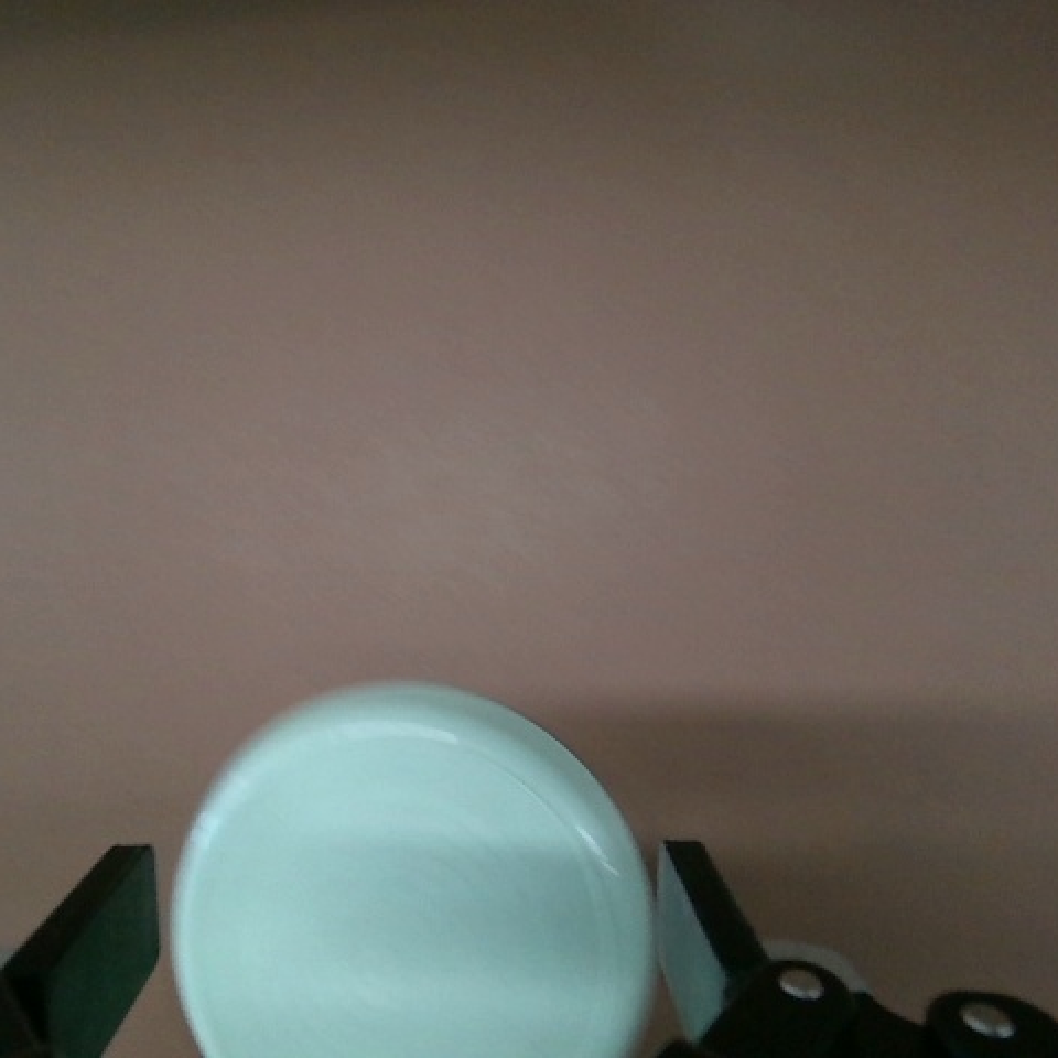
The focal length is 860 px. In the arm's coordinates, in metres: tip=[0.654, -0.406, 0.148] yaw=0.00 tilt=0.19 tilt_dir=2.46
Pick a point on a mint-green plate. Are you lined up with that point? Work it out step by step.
Mint-green plate: pixel (413, 880)
Spot straight below the gripper: (491, 727)
Error right in the picture ~ -0.027 m
Error up in the picture ~ -0.051 m
Picture right, in the arm's axes = (cos(yaw), sin(yaw)) = (cos(0.00), sin(0.00)) = (1.000, 0.000)
Picture up, in the arm's axes = (-sin(yaw), cos(yaw)) = (0.000, 1.000)
Move = error right * picture right + error up * picture up = -0.027 * (1.000, 0.000) + (-0.051) * (0.000, 1.000) = (-0.027, -0.051) m
Target = tip + move = (0.654, -0.406) + (-0.027, -0.051) = (0.627, -0.457) m
Length of the move = sqrt((-0.027)**2 + (-0.051)**2) = 0.058 m
Lined up (within 0.02 m)? 0.058 >= 0.02, so no
